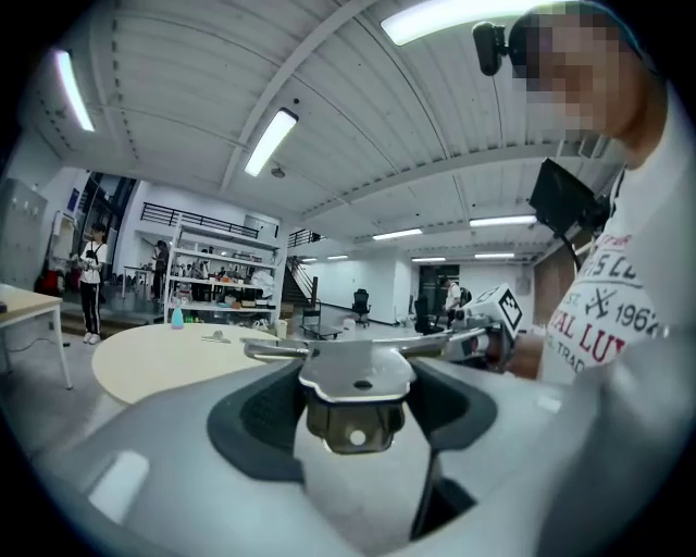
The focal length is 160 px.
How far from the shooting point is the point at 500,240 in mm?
3240

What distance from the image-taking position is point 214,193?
7.300 ft

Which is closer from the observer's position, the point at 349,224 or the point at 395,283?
the point at 349,224

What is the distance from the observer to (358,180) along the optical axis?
2196 mm

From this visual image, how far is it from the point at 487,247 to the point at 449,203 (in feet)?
8.185

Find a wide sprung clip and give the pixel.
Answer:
[357, 379]

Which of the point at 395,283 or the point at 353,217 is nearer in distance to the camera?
the point at 353,217

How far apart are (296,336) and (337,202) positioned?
270.6cm

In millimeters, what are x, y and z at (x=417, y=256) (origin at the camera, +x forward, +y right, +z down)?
(5017, 2165, -719)

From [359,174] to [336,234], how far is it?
2303 mm

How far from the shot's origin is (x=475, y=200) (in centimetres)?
211.8

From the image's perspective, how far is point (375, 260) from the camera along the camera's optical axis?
5.283 m

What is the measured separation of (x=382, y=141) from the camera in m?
1.458

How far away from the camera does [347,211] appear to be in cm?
315.2

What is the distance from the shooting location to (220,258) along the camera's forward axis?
6.880 ft

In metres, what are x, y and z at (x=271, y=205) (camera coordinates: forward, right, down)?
(3.015, -1.601, -1.509)

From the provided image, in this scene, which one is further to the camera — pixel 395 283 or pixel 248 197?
pixel 395 283

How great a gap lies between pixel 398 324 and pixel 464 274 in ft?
8.638
